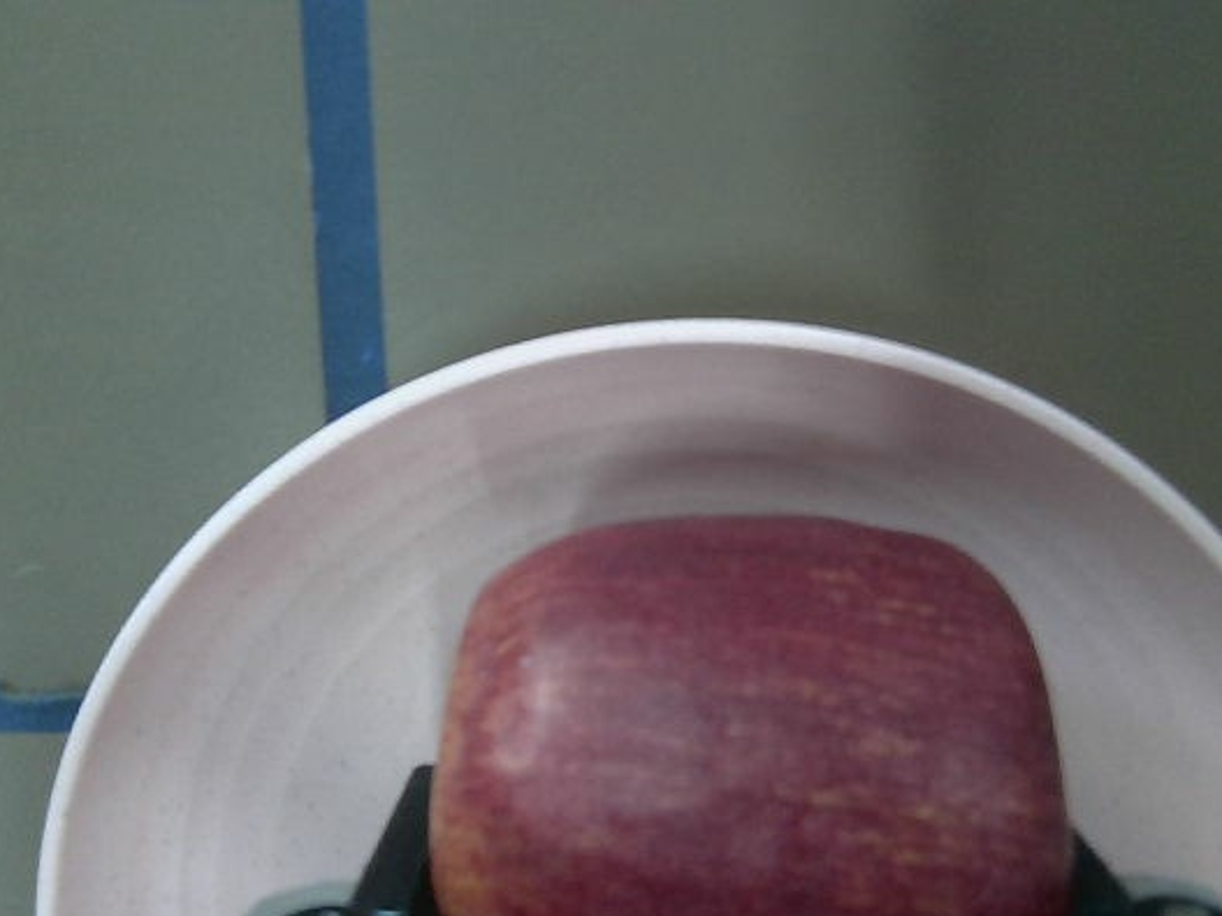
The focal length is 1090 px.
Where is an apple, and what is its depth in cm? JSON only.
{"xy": [750, 835], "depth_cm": 10.5}
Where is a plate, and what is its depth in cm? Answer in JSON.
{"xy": [256, 724], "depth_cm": 17.1}
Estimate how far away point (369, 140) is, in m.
0.165
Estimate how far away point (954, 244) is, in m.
0.167
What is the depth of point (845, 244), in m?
0.167
